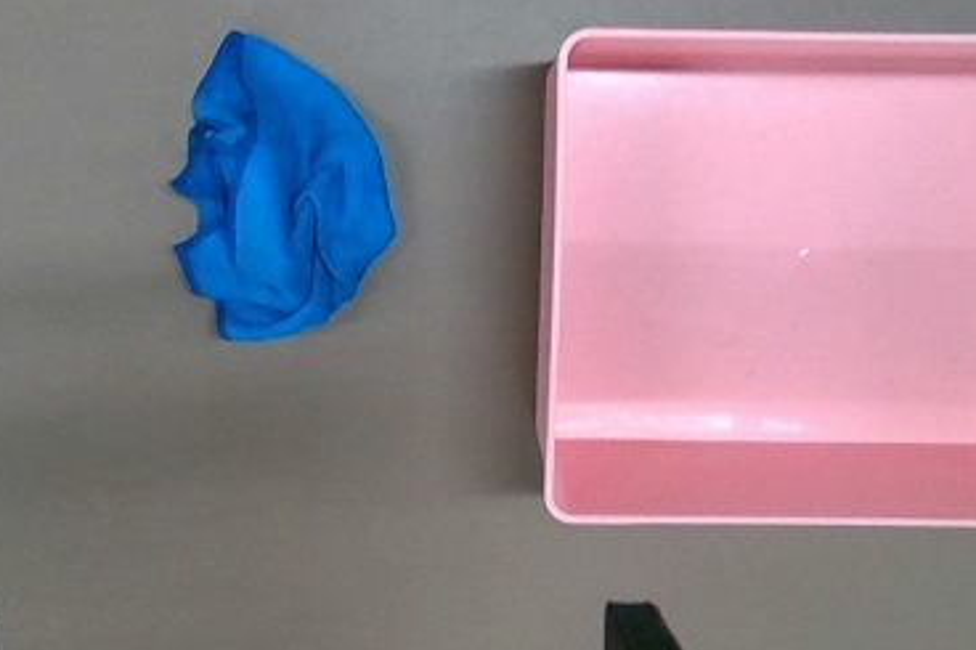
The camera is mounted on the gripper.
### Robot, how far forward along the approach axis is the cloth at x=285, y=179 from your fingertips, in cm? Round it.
41 centimeters

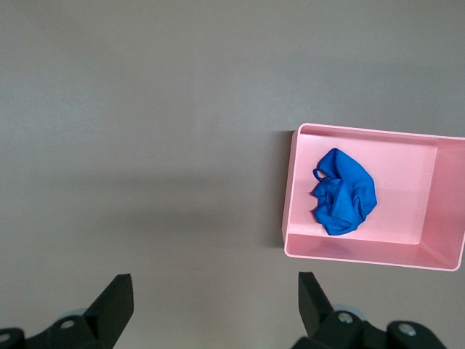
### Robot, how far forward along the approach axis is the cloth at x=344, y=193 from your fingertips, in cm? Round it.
38 centimeters

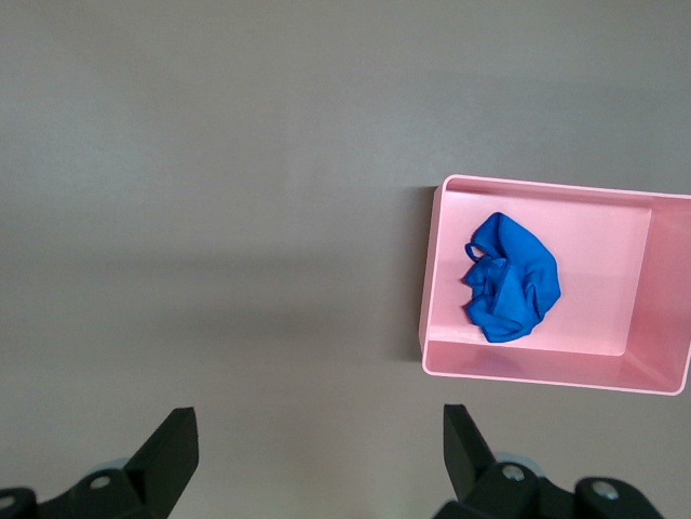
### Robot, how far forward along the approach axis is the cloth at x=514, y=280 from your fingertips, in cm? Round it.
38 centimeters

